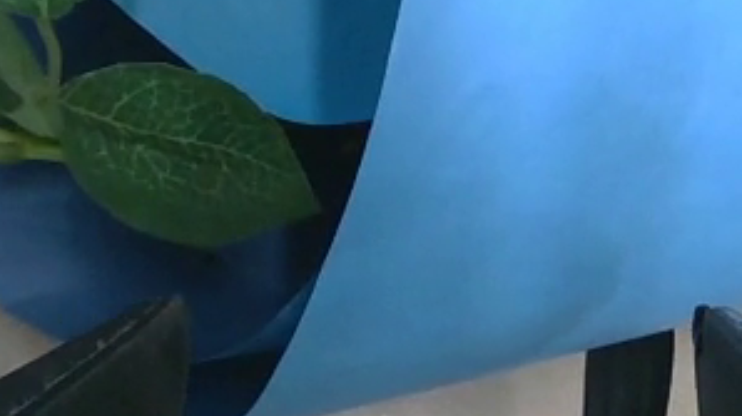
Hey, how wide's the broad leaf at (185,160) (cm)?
Just about 3.1 centimetres.
